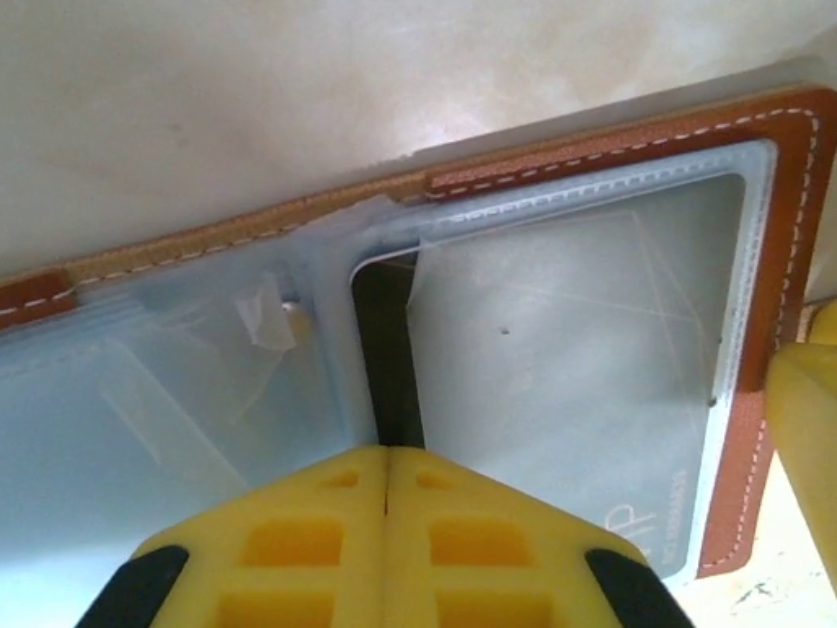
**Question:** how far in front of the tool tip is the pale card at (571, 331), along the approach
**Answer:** The remaining forward travel before the fingers are even with the pale card at (571, 331) is 1.0 centimetres.

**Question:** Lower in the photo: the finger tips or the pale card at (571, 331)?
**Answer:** In the photo, the finger tips appear lower than the pale card at (571, 331).

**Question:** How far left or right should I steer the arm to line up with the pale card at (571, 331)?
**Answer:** Measured left/right from the fingertips, the pale card at (571, 331) sits 2.7 centimetres right.

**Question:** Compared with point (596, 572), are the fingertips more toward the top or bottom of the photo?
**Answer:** The fingertips are closer to the top edge than point (596, 572).

